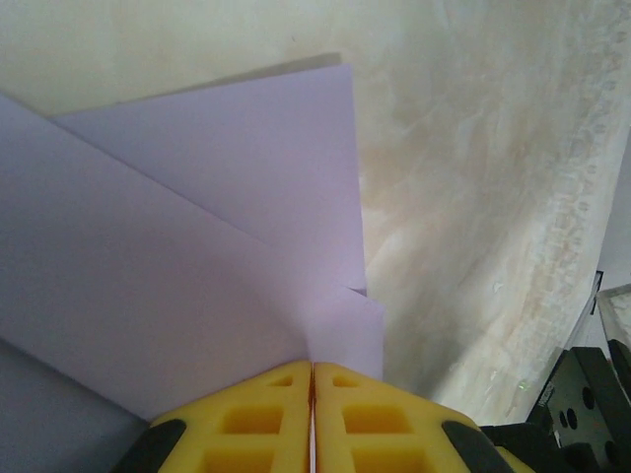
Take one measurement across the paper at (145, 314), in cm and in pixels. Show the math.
Real size ≈ 3.3 cm
Opposite edges: (101, 395), (203, 211)
Size in pixels = sqrt((203 - 101)^2 + (395 - 211)^2) = 210 px
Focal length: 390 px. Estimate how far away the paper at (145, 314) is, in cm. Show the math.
Depth = focal length * real size / size in pixels = 390 * 3.3 / 210 = 6.1 cm
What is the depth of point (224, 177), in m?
0.068
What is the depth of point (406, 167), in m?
0.112
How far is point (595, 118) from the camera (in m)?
0.302
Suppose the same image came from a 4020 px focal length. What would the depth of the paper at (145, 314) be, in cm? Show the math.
Depth = focal length * real size / size in pixels = 4020 * 3.3 / 210 = 63.2 cm
